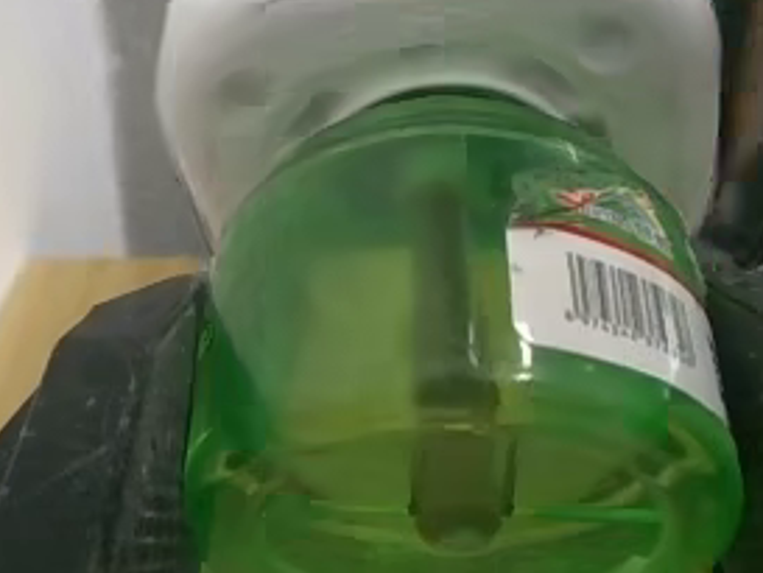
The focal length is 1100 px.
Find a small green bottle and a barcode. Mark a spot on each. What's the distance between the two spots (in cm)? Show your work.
Small green bottle: pixel (462, 443), depth ≈ 7.0 cm
Barcode: pixel (619, 303), depth ≈ 7.6 cm
Gap across the image ≈ 1.4 cm
Depth gap = 7.6 − 7.0 = 0.6 cm
Total distance = √(gap across the image² + depth gap²) = √(1.4² + 0.6²) = 1.5 cm
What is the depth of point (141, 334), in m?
0.081
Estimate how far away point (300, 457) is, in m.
0.073
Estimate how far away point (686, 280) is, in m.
0.083
